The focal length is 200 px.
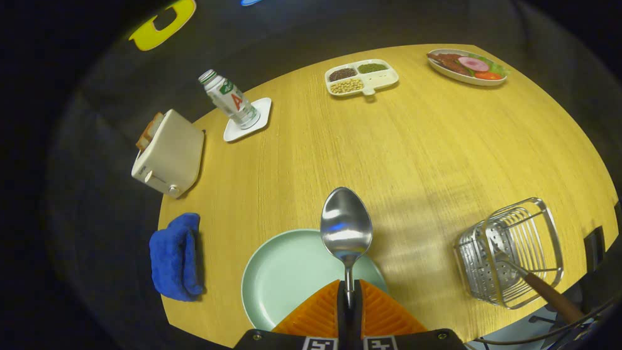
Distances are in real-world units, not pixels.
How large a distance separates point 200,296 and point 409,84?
0.658 meters

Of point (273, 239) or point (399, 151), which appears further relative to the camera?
point (399, 151)

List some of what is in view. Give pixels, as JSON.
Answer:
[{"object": "black cloth wall", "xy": [321, 19]}]

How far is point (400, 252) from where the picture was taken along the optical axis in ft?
0.662

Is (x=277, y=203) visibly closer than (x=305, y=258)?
No

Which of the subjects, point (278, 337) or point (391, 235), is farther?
point (391, 235)

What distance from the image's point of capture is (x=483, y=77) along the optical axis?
0.267 meters

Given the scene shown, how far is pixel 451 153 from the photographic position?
0.244 meters

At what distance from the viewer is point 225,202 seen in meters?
0.373

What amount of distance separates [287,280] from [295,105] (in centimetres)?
42.0

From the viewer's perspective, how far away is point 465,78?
0.963 ft

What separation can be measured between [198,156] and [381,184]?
0.438 m

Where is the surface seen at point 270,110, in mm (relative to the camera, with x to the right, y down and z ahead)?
(-109, -189, 490)

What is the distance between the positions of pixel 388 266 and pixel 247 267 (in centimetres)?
18.7

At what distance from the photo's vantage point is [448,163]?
238 mm

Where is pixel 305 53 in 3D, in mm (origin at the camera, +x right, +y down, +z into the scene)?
(-40, -423, 502)

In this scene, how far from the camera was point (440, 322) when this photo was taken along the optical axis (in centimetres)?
12.8

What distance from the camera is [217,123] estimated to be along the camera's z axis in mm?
573
